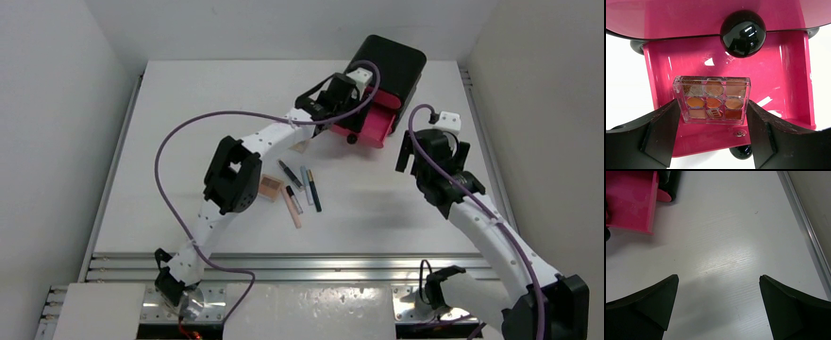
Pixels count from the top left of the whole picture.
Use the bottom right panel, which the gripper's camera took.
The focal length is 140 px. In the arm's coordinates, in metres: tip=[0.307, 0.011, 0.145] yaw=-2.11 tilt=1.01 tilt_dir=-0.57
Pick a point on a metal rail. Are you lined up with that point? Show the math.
Metal rail: at (806, 223)
Spot straight below the gripper: (715, 278)
Gap right in the picture ≈ 0.237 m
Gap up in the picture ≈ 0.138 m
Picture right, in the arm's axes = (cos(yaw), sin(yaw)) = (cos(-2.11), sin(-2.11)) = (-0.513, -0.858)
Picture up, in the arm's axes = (-sin(yaw), cos(yaw)) = (0.858, -0.513)
Move = gap right * picture right + gap up * picture up = 0.237 * (-0.513, -0.858) + 0.138 * (0.858, -0.513) = (-0.003, -0.274) m
Target = tip + move = (0.307, 0.011) + (-0.003, -0.274) = (0.304, -0.263) m
Distance to move = sqrt((-0.003)^2 + (-0.274)^2) = 0.274 m
Lined up (within 0.02 m)? 0.274 >= 0.02, so no
